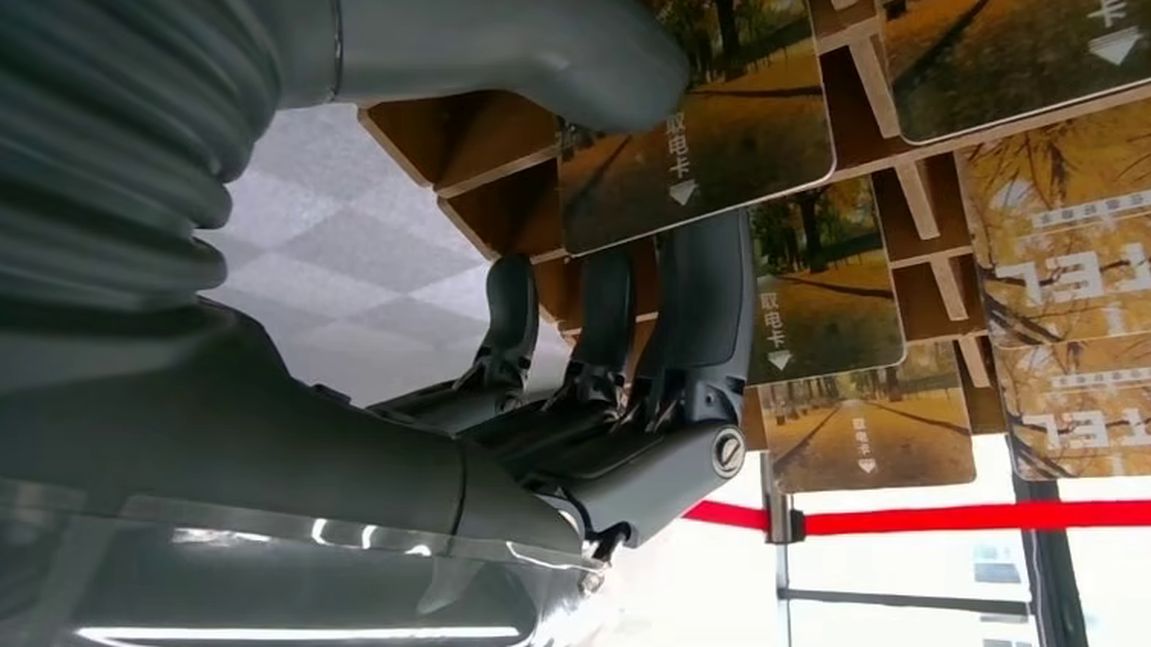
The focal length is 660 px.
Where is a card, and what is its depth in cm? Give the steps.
Location: (866, 428)
Opposite edges: (768, 443), (965, 408)
Size in pixels = √((965 − 768)² + (443 − 408)²) = 200 px
True size ≈ 5.3 cm
Distance from the camera = focal length × true size / size in pixels = 660 × 5.3 / 200 = 17.5 cm
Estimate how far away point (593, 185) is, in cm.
12.2
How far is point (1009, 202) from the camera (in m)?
0.12
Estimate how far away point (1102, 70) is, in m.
0.08
